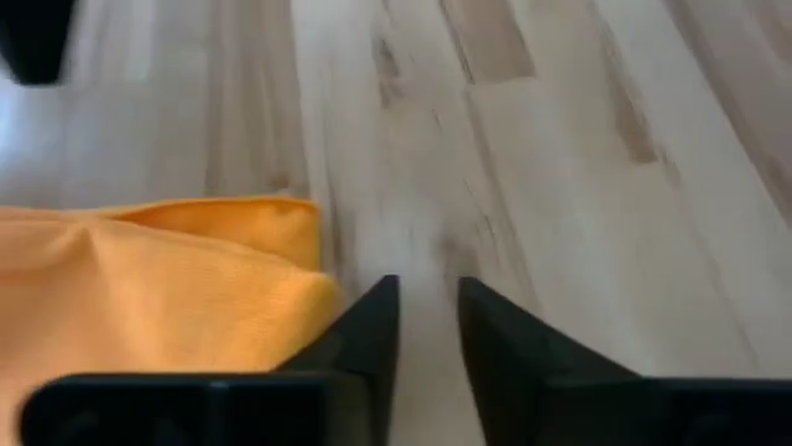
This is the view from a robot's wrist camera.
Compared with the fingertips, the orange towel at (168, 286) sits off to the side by 3.9 inches to the left.
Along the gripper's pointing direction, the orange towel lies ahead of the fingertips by 1.5 inches.
